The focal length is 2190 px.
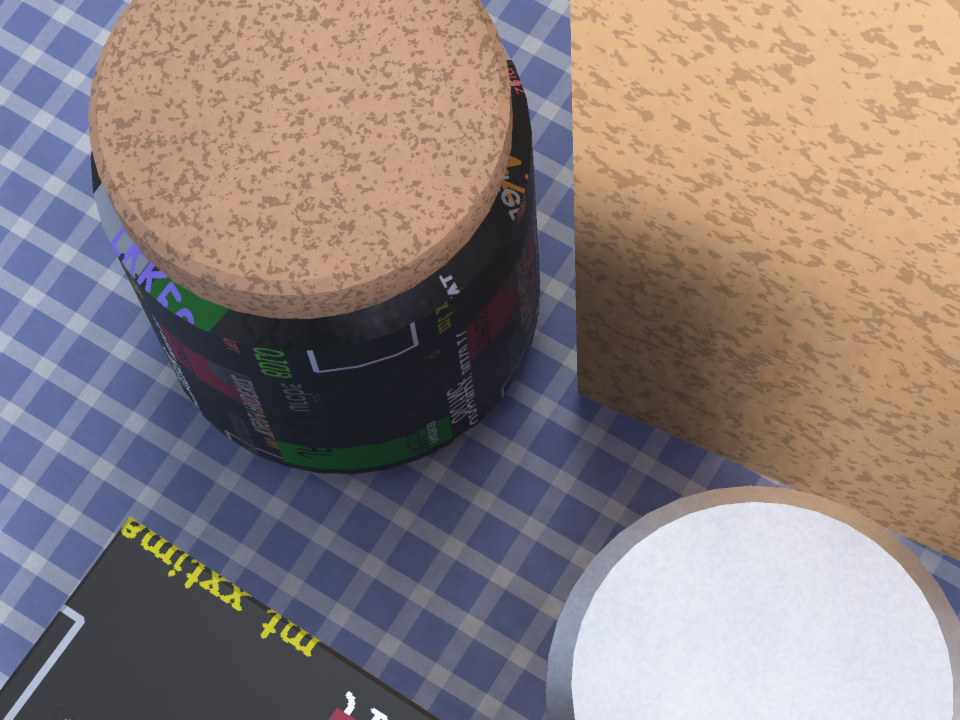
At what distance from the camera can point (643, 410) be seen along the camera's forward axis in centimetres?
47.3

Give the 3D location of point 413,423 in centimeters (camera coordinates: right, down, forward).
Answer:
(-1.4, 1.3, 45.2)

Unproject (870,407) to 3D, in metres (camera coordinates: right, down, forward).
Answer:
(0.074, 0.009, 0.413)

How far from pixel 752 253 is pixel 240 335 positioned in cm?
9.7

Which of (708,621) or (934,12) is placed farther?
(708,621)

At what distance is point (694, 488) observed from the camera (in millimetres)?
474

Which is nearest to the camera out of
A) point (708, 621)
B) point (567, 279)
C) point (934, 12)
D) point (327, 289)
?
point (934, 12)

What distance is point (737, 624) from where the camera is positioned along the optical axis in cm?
33.8

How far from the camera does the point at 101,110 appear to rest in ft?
1.322

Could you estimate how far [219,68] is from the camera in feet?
1.329

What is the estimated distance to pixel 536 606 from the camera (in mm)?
466

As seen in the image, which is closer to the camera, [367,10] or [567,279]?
[367,10]

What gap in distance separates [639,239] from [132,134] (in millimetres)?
95

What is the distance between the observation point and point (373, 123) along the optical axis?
399mm

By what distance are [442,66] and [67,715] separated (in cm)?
15.4

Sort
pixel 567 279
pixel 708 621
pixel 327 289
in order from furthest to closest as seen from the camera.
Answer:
1. pixel 567 279
2. pixel 327 289
3. pixel 708 621

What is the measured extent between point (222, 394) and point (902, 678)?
16.6 cm

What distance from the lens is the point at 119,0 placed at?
52.5 cm

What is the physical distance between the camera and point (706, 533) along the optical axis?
343 mm

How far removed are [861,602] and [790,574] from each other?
12 millimetres

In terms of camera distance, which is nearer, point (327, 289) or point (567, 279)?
point (327, 289)

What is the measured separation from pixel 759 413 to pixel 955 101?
0.485 ft

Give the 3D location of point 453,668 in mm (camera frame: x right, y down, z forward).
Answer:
(-6, 65, 462)
